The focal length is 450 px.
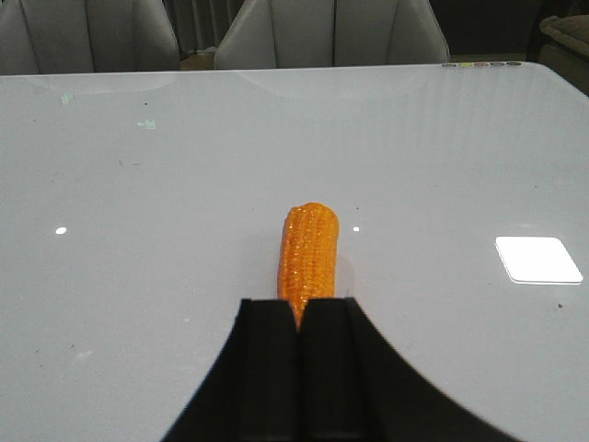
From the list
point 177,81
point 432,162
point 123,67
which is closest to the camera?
point 432,162

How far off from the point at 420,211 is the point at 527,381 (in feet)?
0.633

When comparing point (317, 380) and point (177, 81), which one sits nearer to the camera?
point (317, 380)

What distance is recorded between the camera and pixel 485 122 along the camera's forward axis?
616 millimetres

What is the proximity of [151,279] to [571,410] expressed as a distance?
0.993 ft

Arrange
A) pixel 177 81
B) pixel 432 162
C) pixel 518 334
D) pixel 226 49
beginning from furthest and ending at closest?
1. pixel 226 49
2. pixel 177 81
3. pixel 432 162
4. pixel 518 334

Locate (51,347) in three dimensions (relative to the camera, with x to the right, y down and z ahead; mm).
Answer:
(-166, 95, 317)

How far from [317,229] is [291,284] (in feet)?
0.206

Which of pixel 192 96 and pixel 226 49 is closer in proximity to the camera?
pixel 192 96

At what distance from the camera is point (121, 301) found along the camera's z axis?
35.2 cm

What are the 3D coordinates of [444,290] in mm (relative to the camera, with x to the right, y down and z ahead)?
(117, 61, 347)

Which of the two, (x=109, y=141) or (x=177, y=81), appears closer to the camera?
(x=109, y=141)

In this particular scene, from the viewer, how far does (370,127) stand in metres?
0.618

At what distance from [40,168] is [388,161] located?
419 millimetres

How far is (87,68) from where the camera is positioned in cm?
121.1

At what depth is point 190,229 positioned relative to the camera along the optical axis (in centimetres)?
43.0

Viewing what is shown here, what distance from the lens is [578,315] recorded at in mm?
320

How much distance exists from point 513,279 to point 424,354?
0.110 metres

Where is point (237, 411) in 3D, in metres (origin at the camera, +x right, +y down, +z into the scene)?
(-0.009, 0.032, 0.073)

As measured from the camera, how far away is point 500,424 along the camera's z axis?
25.5 cm

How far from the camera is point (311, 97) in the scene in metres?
0.735

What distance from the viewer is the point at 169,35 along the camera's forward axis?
1.082 m
